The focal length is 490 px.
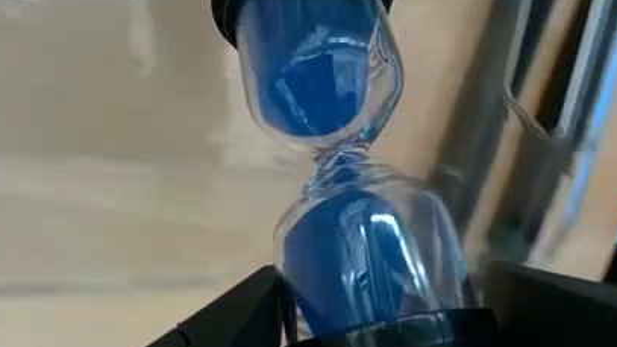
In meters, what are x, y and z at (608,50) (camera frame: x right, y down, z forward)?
(0.161, -0.066, 0.258)

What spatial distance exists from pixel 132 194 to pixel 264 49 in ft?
0.345

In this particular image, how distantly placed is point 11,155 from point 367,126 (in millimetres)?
133

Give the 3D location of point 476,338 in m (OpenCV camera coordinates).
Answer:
(0.028, 0.027, 0.079)

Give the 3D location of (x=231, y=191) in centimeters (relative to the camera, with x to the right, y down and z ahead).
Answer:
(-3.2, 0.8, 21.2)

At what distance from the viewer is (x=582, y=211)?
0.298 m

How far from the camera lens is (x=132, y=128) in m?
0.191

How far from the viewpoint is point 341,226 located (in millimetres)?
91

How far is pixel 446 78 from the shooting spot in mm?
240

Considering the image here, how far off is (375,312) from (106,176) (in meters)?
0.141

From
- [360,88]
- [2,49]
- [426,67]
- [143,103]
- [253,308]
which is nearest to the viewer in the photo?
[253,308]

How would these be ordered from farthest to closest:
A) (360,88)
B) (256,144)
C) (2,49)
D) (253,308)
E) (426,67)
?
(426,67) → (256,144) → (2,49) → (360,88) → (253,308)

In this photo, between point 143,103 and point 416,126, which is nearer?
point 143,103

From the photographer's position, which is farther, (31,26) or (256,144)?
(256,144)

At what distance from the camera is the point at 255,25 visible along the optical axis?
0.121 metres

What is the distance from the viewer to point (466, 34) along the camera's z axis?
0.238m

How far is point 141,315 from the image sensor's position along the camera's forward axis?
0.689ft

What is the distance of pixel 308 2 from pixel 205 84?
3.55 inches

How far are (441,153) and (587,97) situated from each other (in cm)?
9.1

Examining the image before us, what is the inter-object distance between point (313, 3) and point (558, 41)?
0.193 m

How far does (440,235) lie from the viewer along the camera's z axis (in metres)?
0.092

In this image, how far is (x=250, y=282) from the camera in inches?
3.76
